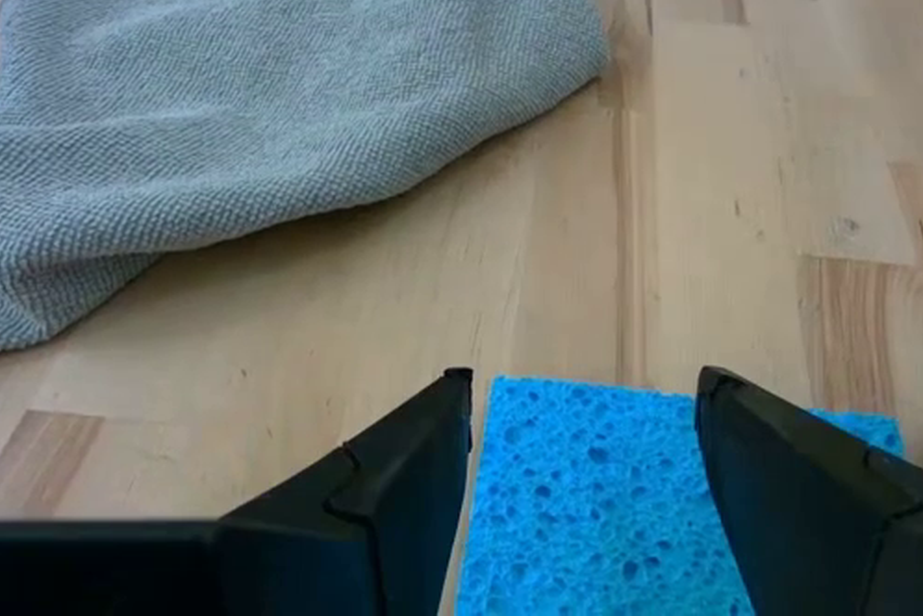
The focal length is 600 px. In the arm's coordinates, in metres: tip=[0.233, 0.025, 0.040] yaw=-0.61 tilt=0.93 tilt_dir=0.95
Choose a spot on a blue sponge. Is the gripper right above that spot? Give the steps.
Blue sponge: at (621, 507)
Going straight down, the gripper lands at: (573, 463)
Offset right in the picture ≈ 0.011 m
Offset up in the picture ≈ -0.011 m
Picture right, in the arm's axes = (cos(yaw), sin(yaw)) = (cos(-0.61), sin(-0.61)) = (0.820, -0.573)
Picture up, in the arm's axes = (-sin(yaw), cos(yaw)) = (0.573, 0.820)
Move = offset right · picture right + offset up · picture up = 0.011 · (0.820, -0.573) + (-0.011) · (0.573, 0.820) = (0.003, -0.015) m
New position = tip + move = (0.233, 0.025) + (0.003, -0.015) = (0.236, 0.010) m
Length of the move = √(0.003² + (-0.015)²) = 0.015 m
Lined up (within 0.02 m)? 0.015 < 0.02, so yes
